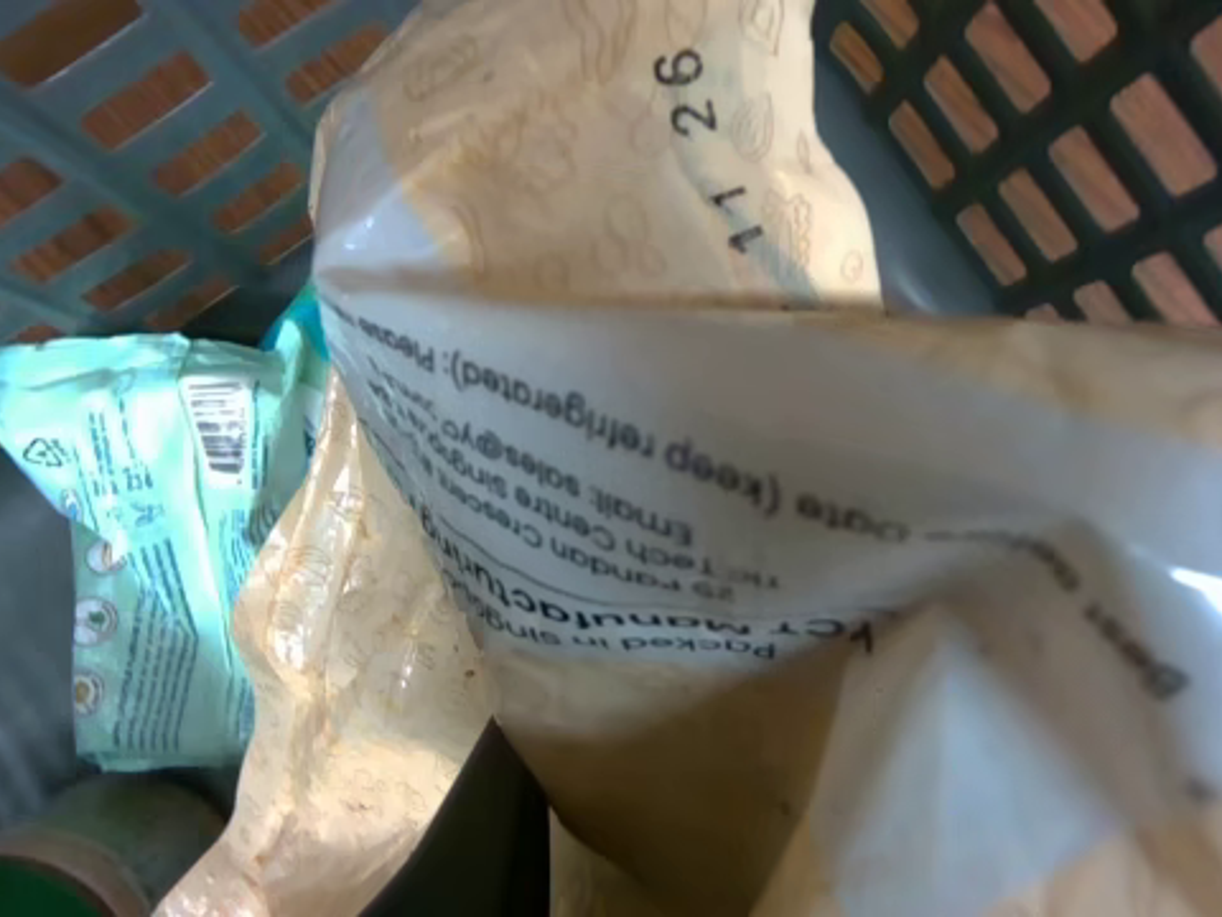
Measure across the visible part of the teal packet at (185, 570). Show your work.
Physical size: about 11.5 cm
Endpoints: (140, 336), (222, 762)
Size in the image = sqrt((222 - 140)^2 + (762 - 336)^2) = 434 px
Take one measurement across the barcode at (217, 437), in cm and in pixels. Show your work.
Physical size: about 2.3 cm
Endpoints: (217, 380), (217, 472)
Size in the image = 472 - 380 = 92 px
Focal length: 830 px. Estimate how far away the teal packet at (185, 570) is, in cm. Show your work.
Distance = focal length * physical size / size in the image = 830 * 11.5 / 434 = 22.0 cm
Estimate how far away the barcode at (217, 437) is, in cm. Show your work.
Distance = focal length * physical size / size in the image = 830 * 2.3 / 92 = 20.7 cm
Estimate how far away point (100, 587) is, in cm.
22.1
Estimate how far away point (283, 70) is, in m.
0.177
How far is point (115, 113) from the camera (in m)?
0.161
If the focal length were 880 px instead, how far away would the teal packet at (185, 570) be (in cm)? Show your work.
Distance = focal length * physical size / size in the image = 880 * 11.5 / 434 = 23.3 cm
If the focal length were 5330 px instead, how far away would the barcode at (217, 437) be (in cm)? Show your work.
Distance = focal length * physical size / size in the image = 5330 * 2.3 / 92 = 133.2 cm
